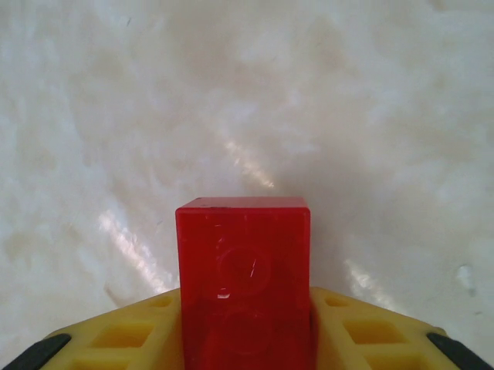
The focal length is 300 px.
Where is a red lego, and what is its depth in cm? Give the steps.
Location: (244, 247)
Edges: (181, 283), (309, 283)
Span in the image = 309 - 181 = 128 px
Real span ≈ 3.3 cm
Distance from the camera = focal length × real span / span in the image = 300 × 3.3 / 128 = 7.7 cm
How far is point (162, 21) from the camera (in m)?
0.135
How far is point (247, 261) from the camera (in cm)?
7.6
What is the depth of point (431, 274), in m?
0.116
